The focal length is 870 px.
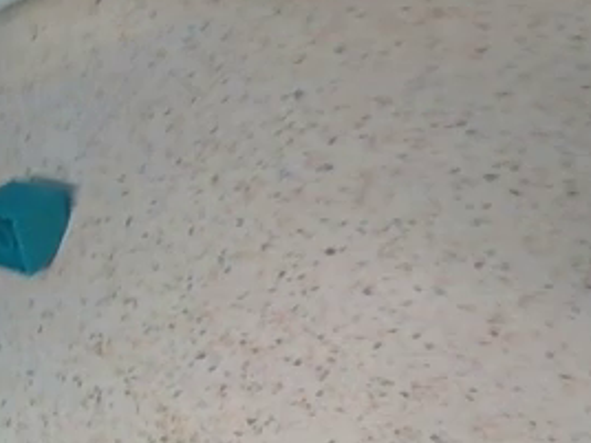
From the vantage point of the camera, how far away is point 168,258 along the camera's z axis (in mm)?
387

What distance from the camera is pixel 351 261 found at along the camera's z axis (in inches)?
13.62

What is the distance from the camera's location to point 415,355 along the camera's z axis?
322mm

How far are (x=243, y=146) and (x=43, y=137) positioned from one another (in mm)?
117

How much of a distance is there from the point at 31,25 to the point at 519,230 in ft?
0.944

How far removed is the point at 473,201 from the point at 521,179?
2.0 centimetres

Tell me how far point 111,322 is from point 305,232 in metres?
0.100

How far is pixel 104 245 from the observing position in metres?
0.405

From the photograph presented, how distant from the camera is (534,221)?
0.316 meters

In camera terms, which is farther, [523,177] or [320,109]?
[320,109]

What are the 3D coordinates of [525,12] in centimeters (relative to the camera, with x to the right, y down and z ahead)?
(9.2, -8.3, 34.3)

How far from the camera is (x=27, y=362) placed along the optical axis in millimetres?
406

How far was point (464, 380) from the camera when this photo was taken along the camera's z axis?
1.017ft

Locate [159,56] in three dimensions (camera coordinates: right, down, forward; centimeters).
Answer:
(-6.3, -7.8, 42.5)

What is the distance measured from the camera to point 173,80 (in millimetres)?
417

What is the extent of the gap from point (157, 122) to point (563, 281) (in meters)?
0.205

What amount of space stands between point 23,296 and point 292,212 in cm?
14.3

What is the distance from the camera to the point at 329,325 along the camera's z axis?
34.2cm

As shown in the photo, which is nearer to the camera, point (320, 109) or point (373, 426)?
point (373, 426)

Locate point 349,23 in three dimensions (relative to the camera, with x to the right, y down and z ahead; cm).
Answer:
(2.4, -8.6, 38.1)
